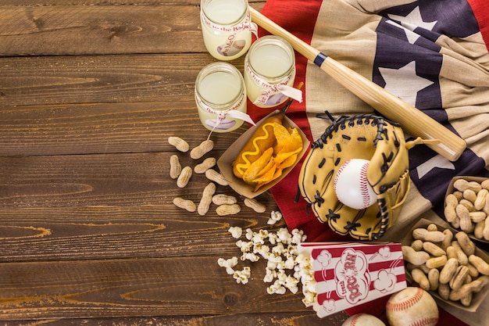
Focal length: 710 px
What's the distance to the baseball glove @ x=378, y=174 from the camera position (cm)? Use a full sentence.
From the viewpoint of this photo, the baseball glove @ x=378, y=174 is 100 centimeters away.
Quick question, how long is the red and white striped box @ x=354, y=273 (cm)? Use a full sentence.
The object referred to as the red and white striped box @ x=354, y=273 is roughly 13 centimeters long.
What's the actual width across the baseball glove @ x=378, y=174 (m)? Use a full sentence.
The physical width of the baseball glove @ x=378, y=174 comes out to 0.18 meters.
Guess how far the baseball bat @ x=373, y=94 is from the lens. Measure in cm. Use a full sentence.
From the lens, the baseball bat @ x=373, y=94 is about 113 centimeters away.
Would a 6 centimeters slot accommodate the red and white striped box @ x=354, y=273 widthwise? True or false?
False
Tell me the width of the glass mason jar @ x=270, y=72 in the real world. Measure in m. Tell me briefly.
Width-wise, the glass mason jar @ x=270, y=72 comes in at 0.08 meters.
